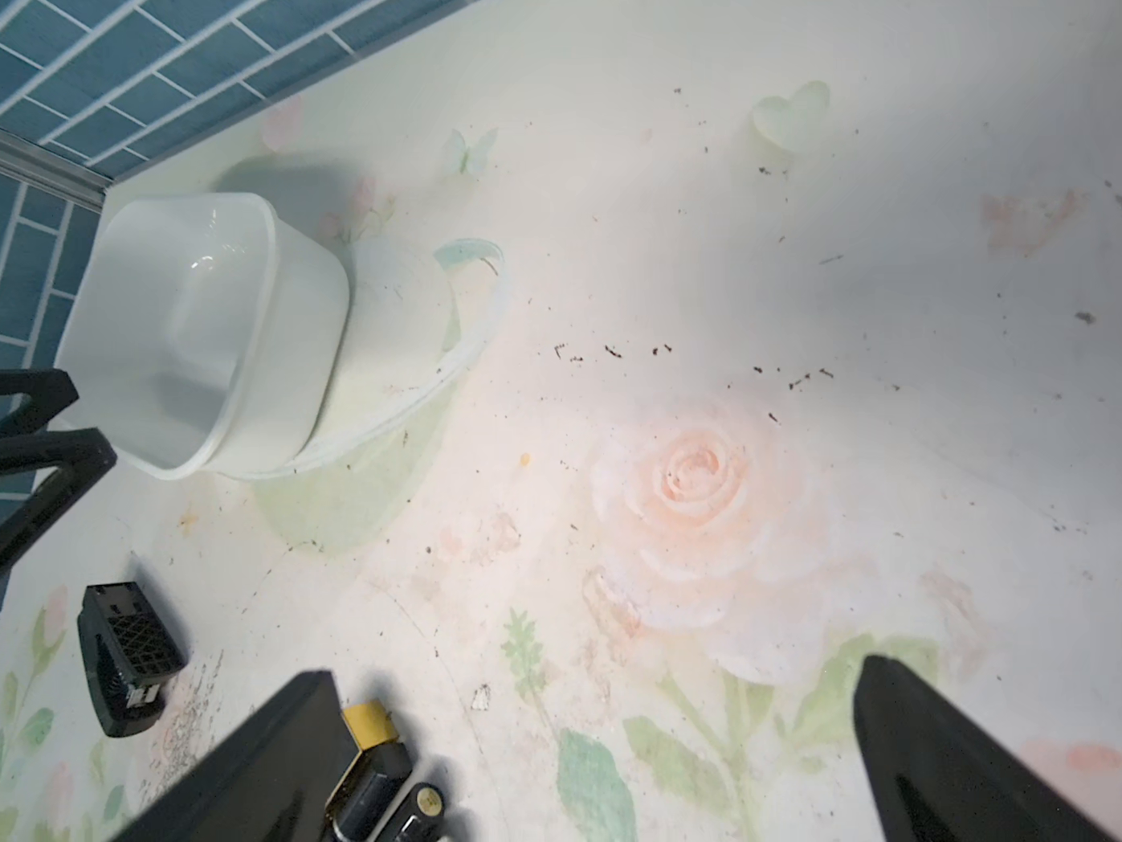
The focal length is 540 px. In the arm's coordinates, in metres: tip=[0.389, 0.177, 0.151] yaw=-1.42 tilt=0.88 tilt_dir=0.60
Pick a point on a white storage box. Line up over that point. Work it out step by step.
White storage box: at (305, 345)
Spot straight below the gripper: (753, 620)
Offset right in the image: about -0.254 m
Offset up in the image: about 0.137 m
Image right, in the arm's axes = (cos(yaw), sin(yaw)) = (cos(-1.42), sin(-1.42)) = (0.150, -0.989)
Image up, in the arm's axes = (-sin(yaw), cos(yaw)) = (0.989, 0.150)
Move = offset right * image right + offset up * image up = -0.254 * (0.150, -0.989) + 0.137 * (0.989, 0.150) = (0.097, 0.272) m
Target = tip + move = (0.389, 0.177) + (0.097, 0.272) = (0.486, 0.449) m
Length of the move = sqrt(0.097^2 + 0.272^2) = 0.289 m
Lined up before the move (within 0.02 m)? 0.289 >= 0.02, so no
